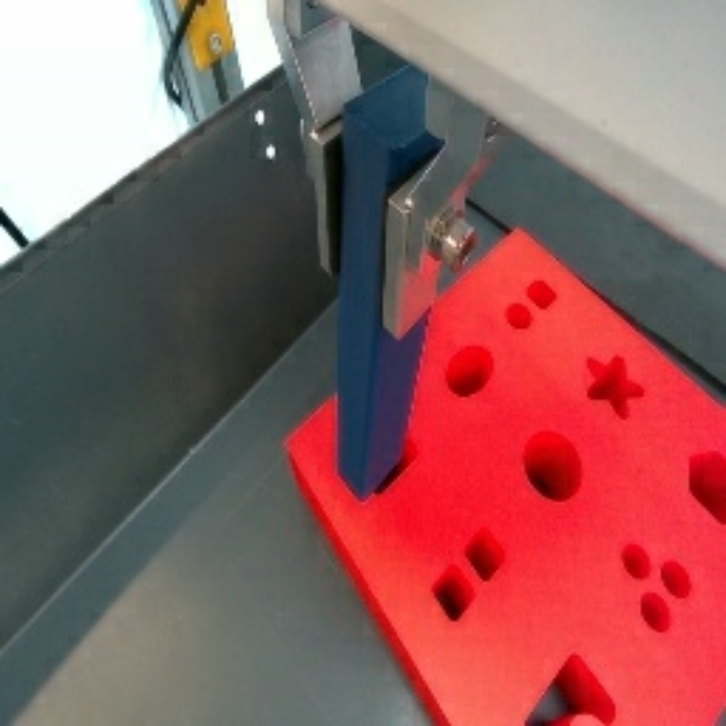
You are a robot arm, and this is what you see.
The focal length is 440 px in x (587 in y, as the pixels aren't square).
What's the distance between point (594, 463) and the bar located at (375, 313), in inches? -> ~7.5in
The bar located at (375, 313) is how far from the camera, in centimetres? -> ~15.3cm
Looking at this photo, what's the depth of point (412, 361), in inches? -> ~7.5in
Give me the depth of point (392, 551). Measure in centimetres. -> ~25.2cm
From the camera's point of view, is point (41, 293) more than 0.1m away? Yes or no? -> yes
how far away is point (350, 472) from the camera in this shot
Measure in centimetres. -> ~22.9cm
